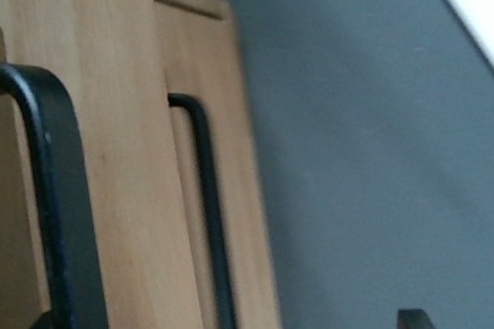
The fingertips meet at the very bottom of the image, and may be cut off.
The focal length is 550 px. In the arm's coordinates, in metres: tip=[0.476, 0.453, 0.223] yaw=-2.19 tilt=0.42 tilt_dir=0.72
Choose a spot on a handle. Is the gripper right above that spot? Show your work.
Handle: at (190, 104)
Going straight down, the gripper lands at: (395, 194)
Offset right in the picture ≈ -0.084 m
Offset up in the picture ≈ 0.066 m
Picture right, in the arm's axes = (cos(yaw), sin(yaw)) = (cos(-2.19), sin(-2.19)) = (-0.580, -0.814)
Picture up, in the arm's axes = (-sin(yaw), cos(yaw)) = (0.814, -0.580)
Move = offset right × picture right + offset up × picture up = -0.084 × (-0.580, -0.814) + 0.066 × (0.814, -0.580) = (0.102, 0.030) m
Target = tip + move = (0.476, 0.453) + (0.102, 0.030) = (0.578, 0.483) m
Distance to move = √(0.102² + 0.030²) = 0.106 m
Lined up (within 0.02 m)? 0.106 ≥ 0.02, so no
